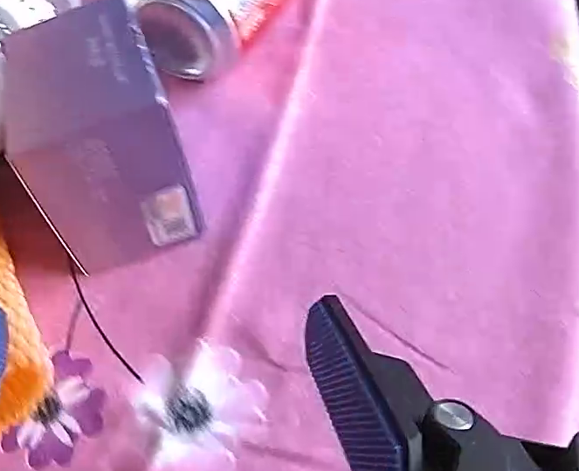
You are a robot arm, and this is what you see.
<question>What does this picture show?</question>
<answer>It shows a dark gripper over a pink flowered cloth, with a purple box, a can lying on its side and part of something fuzzy and orange along the left and top.</answer>
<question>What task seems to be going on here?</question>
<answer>The gripper may be about to pick up something from the cloth, but it isn't clear which item.</answer>
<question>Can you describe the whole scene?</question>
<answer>A pink cloth with a flower print covers the surface, and much of its right side is bare. A purple box stands at the upper left with a can on its side behind it, and something fuzzy and orange shows at the left edge. A dark gripper finger reaches in from the bottom right.</answer>
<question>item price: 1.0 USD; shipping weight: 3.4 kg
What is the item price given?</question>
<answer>The item price is 1.0 USD.</answer>
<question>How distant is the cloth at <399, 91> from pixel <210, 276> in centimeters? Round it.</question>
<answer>13</answer>
